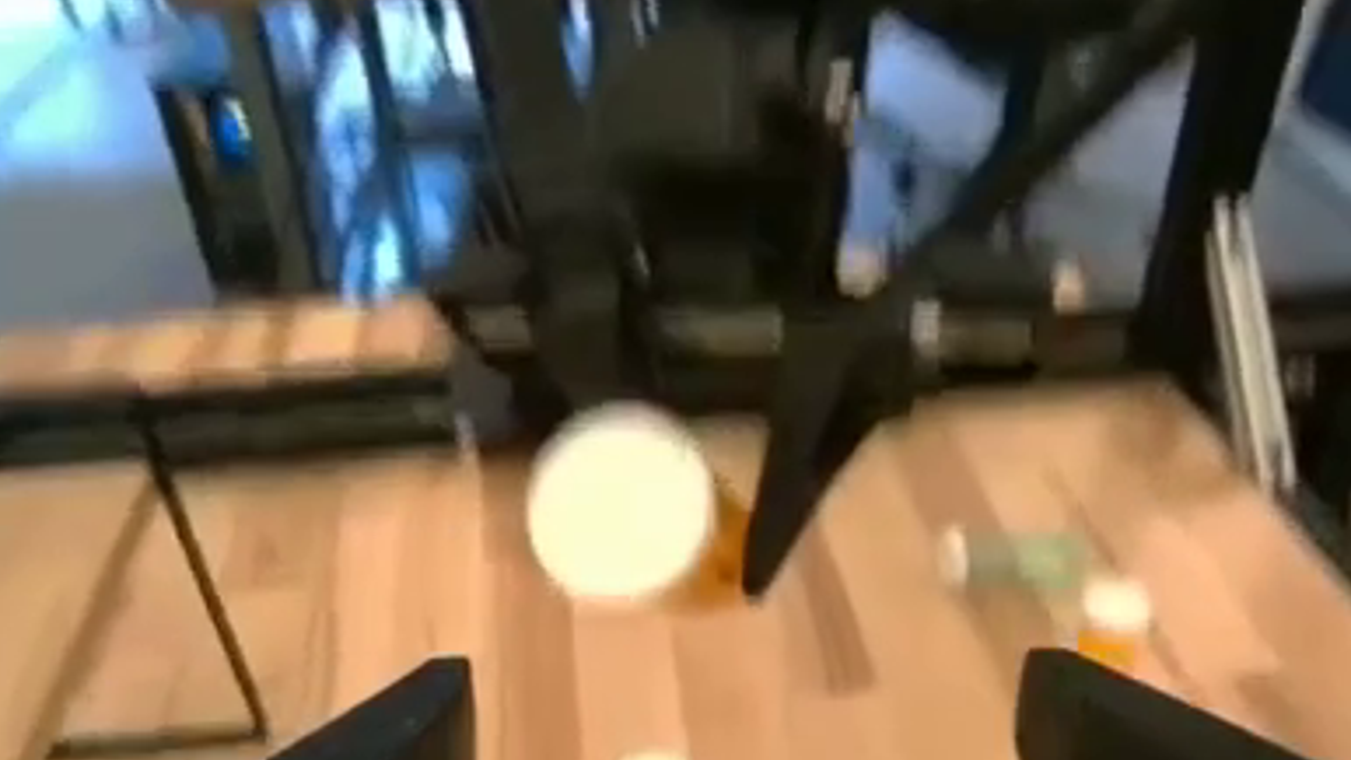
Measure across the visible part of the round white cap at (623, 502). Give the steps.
True span ≈ 4.4 cm
Edge pixels: (530, 502), (715, 502)
Span in the image = 715 - 530 = 185 px
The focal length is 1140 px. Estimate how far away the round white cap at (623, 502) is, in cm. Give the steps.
Distance = focal length × true span / span in the image = 1140 × 4.4 / 185 = 27.1 cm
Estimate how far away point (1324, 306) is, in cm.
70.3
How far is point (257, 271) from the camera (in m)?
2.551
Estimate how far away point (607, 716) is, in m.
0.497
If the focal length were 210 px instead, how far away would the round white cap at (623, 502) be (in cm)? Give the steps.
Distance = focal length × true span / span in the image = 210 × 4.4 / 185 = 5.0 cm
